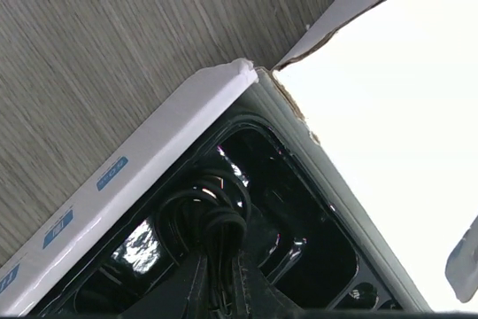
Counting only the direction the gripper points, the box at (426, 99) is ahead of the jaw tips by 0.06 m.
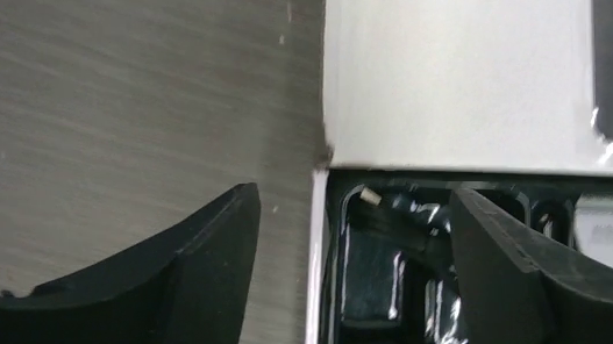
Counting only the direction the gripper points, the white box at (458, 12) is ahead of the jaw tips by 0.14 m.
